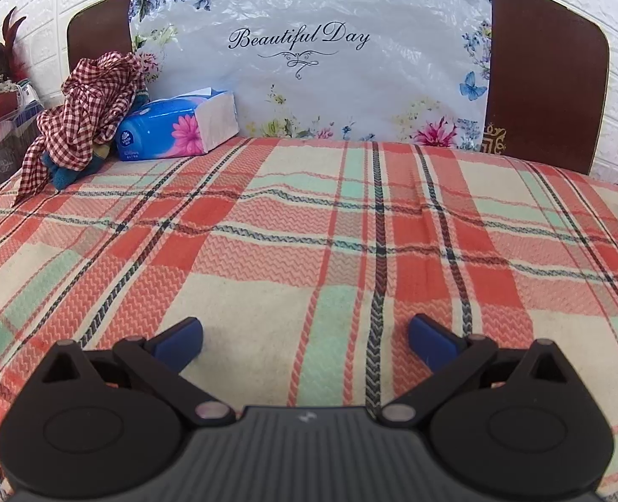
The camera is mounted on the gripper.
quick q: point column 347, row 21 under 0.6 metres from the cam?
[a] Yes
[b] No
[a]
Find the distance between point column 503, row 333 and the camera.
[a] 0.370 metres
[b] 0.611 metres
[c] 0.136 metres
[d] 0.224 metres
[c]
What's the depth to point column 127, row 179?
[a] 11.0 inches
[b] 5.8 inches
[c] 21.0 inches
[a]
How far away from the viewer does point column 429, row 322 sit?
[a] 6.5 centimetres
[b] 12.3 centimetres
[b]
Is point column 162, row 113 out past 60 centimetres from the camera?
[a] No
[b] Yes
[a]
